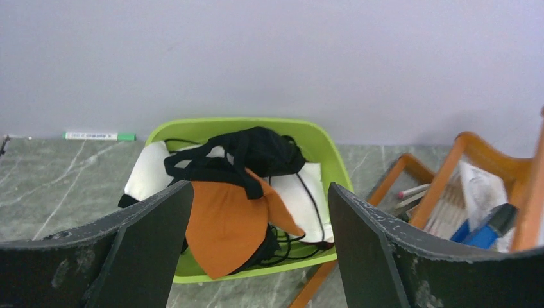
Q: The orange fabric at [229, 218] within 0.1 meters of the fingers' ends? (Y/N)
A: N
